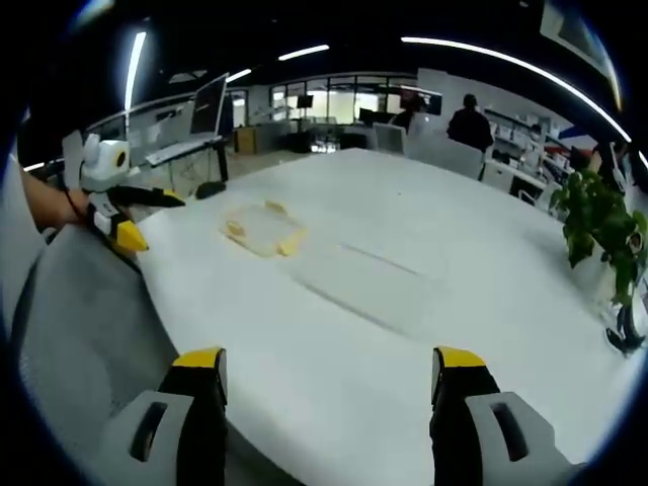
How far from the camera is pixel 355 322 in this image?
0.232 m

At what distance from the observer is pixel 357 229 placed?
39.6 centimetres

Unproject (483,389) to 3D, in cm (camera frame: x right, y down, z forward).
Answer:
(6.0, 5.5, 5.2)

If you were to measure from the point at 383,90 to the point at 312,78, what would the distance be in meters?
1.839

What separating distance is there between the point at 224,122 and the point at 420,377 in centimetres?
569.3

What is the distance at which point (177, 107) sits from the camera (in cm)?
339.7

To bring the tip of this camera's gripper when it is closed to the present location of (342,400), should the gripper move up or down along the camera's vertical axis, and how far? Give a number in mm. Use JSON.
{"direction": "down", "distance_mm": 82}

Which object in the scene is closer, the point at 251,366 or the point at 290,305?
the point at 251,366

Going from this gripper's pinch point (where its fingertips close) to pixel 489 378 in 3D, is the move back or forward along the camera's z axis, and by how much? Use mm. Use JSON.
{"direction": "back", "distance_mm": 70}

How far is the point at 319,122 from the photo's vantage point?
4.401 m

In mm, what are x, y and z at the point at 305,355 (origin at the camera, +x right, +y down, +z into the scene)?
(-22, 108, 196)

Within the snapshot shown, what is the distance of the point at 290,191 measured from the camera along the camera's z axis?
1.801ft

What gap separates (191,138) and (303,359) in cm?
98.7

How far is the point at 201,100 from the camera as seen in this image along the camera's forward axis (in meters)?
0.616

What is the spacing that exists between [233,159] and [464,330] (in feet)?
16.063

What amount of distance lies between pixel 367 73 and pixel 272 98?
2.556m

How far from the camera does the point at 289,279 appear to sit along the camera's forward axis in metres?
0.285

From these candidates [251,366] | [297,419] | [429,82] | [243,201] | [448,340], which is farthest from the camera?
[429,82]

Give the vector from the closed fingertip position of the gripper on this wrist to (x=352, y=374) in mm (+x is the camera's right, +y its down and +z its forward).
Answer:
(14, 66, 53)

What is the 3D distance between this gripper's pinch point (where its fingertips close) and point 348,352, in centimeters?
9.0

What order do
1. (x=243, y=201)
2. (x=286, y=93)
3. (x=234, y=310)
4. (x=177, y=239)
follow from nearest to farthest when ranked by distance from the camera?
1. (x=234, y=310)
2. (x=177, y=239)
3. (x=243, y=201)
4. (x=286, y=93)

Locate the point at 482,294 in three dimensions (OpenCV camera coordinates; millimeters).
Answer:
(237, 70, 259)

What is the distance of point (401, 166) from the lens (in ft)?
2.849

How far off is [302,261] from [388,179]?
50.3cm

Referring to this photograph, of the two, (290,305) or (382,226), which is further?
(382,226)

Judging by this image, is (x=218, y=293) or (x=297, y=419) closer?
(x=297, y=419)

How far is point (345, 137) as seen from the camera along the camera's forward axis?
3967 mm
